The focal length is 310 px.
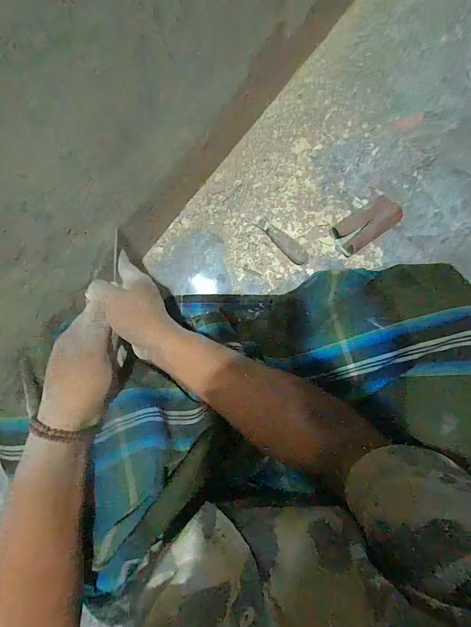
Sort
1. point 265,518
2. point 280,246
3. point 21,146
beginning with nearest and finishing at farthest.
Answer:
point 21,146 < point 265,518 < point 280,246

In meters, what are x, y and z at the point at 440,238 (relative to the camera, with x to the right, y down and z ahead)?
(0.343, -0.126, 0.513)

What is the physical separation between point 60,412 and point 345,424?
0.27 meters

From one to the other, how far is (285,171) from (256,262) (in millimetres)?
164

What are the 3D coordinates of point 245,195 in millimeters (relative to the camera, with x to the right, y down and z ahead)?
(17, -201, 518)

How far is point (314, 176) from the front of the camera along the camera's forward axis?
52.1cm

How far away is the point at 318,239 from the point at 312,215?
0.143ft

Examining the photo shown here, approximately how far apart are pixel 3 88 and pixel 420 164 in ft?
1.86

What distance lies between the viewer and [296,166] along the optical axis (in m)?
0.52

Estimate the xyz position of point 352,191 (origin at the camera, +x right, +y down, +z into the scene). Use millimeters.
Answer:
(198, -207, 516)

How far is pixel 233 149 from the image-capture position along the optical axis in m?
0.52

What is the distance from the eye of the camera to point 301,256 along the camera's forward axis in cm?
50.4

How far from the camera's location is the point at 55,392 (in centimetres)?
28.3

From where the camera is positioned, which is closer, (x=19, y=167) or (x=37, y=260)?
(x=19, y=167)

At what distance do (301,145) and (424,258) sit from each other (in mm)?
283

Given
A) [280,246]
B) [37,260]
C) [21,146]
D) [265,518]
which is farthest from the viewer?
[280,246]

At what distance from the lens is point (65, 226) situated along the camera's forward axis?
1.058 ft

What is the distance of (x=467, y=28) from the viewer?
519 mm

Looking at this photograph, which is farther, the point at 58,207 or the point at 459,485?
the point at 58,207

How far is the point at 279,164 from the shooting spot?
52.3 centimetres

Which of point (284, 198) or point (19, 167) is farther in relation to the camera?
point (284, 198)

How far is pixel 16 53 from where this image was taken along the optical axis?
18.5 cm

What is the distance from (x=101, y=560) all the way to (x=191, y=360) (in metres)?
0.22
